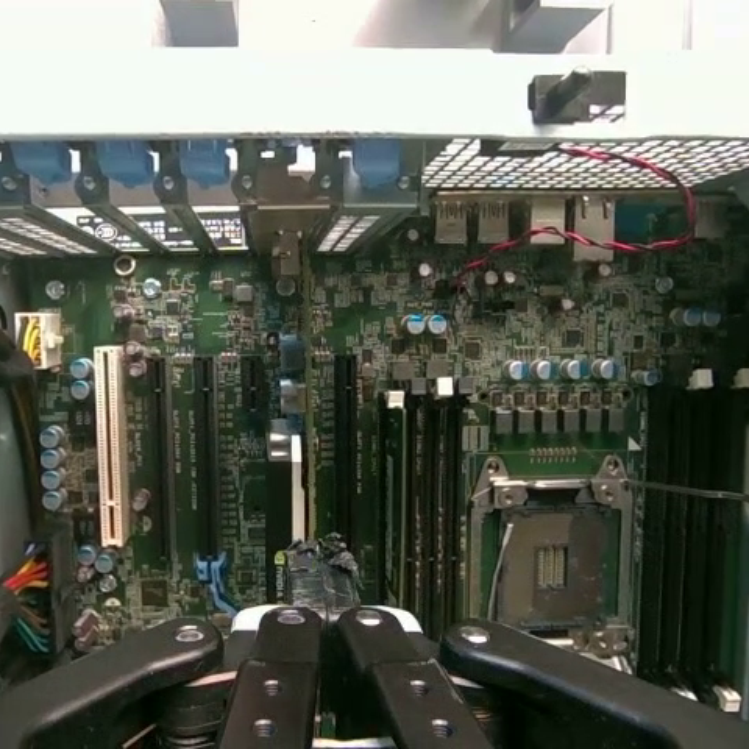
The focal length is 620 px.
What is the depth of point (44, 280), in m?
0.266
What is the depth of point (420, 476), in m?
0.275
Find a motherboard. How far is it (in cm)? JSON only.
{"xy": [389, 401], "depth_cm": 25.6}
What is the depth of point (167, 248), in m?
0.257
